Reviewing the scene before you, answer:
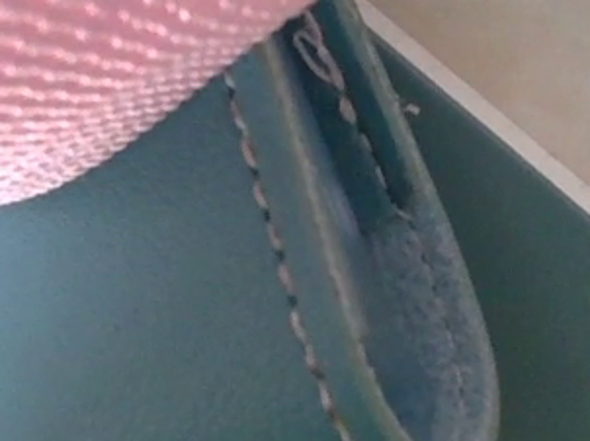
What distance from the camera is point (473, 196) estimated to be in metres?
0.08

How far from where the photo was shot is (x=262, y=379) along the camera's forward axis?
2.27 inches

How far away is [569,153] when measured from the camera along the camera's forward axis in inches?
3.18

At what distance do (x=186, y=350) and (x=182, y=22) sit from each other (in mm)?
25

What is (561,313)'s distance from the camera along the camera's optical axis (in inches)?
3.22

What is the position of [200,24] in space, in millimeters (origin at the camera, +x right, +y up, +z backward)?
(-6, 14, -55)

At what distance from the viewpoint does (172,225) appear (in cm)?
6.2

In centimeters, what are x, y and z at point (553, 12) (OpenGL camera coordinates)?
(2.6, 2.1, -7.7)

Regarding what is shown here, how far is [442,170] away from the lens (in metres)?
0.08

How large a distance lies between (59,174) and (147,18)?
18 millimetres

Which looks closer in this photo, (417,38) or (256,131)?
(256,131)

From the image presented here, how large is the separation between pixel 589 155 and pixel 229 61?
4.2 centimetres

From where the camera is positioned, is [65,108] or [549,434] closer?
[65,108]

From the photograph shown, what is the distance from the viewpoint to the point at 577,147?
80 mm

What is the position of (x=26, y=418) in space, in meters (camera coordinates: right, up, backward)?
(-0.024, -0.018, -0.069)

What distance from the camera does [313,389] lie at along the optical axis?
0.182 feet

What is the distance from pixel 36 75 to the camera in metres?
0.06

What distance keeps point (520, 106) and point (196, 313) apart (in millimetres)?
43

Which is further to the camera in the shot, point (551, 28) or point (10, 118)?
point (551, 28)
